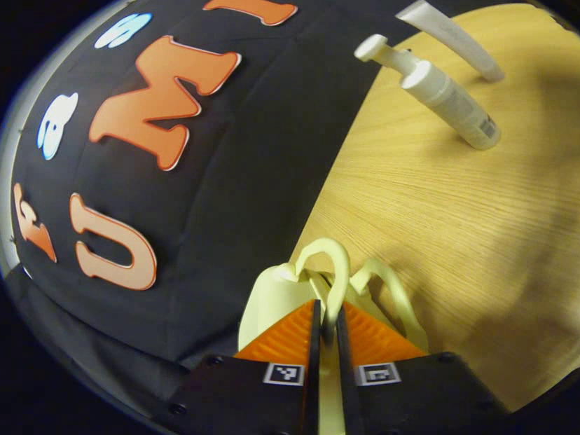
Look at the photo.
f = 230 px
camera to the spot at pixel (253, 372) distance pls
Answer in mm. 64 millimeters, roughly.
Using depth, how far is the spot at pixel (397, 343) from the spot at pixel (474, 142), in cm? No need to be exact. Looks like 26 centimeters.
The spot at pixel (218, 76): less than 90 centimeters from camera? yes
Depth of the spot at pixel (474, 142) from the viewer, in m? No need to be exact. Its depth is about 0.19 meters.
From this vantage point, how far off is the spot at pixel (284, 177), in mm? Close to 627 millimeters.
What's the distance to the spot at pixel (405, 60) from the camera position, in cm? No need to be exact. Estimated at 15 centimeters.
